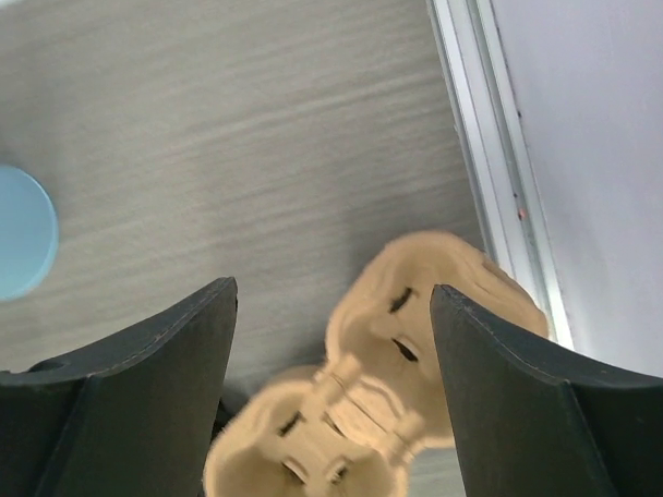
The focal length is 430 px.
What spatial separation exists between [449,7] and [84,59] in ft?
0.918

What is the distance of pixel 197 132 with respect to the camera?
31.8 centimetres

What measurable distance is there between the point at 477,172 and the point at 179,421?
25.8cm

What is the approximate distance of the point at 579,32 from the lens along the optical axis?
0.211 metres

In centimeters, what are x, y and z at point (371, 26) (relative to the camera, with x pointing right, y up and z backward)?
(2.8, 15.8, -30.0)

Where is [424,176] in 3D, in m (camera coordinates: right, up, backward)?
(0.065, 0.050, -0.294)

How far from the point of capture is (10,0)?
1.115 ft

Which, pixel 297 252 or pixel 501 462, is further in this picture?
pixel 297 252

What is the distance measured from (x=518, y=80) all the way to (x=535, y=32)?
1.55 inches

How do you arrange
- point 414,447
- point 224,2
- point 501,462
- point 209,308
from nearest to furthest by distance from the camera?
point 501,462 → point 209,308 → point 414,447 → point 224,2

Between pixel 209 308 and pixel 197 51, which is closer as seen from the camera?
pixel 209 308

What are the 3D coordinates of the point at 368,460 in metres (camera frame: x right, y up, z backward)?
(0.023, -0.134, -0.269)

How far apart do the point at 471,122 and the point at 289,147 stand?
13.0 centimetres

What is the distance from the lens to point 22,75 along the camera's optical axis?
0.338 meters

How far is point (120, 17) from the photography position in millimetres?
327

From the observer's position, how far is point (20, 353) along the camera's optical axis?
0.337 m

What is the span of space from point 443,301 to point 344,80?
8.61 inches

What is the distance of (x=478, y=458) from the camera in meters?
0.100

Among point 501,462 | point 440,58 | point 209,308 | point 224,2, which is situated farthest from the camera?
point 224,2

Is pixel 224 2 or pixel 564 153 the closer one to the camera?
pixel 564 153

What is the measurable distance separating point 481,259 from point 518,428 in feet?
0.496

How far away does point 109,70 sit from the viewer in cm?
32.8

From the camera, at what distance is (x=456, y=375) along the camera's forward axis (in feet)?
0.388
